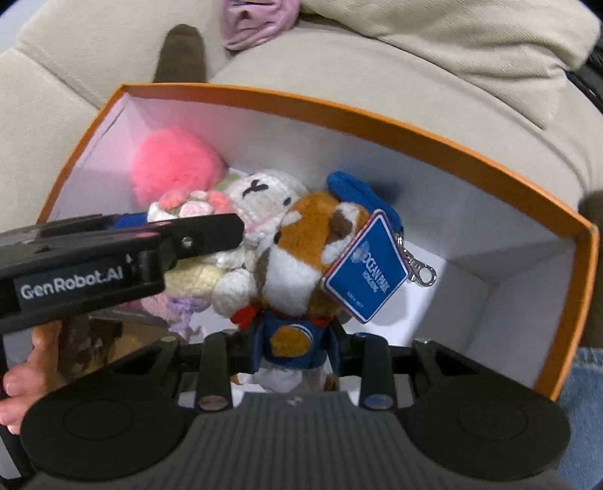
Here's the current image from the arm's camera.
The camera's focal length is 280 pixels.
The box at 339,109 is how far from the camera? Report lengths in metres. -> The depth is 0.099 m.
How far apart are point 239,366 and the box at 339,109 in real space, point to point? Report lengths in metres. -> The distance is about 0.101 m.
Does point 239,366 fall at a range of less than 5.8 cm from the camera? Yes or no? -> no
